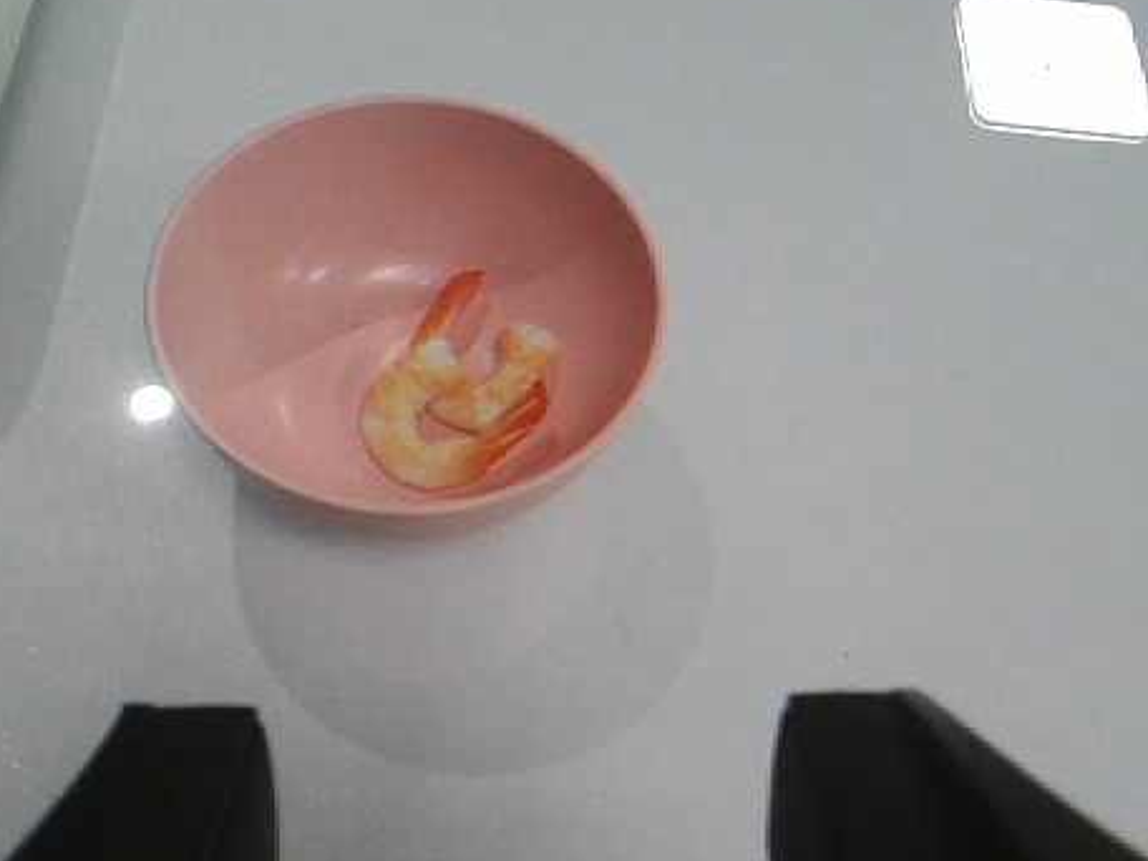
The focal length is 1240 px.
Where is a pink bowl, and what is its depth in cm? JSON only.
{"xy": [300, 260], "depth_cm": 36.3}
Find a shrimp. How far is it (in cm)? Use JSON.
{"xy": [424, 373], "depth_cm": 35.6}
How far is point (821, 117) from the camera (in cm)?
44.1
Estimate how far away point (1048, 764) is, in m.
0.328
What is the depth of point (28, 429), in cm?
36.1
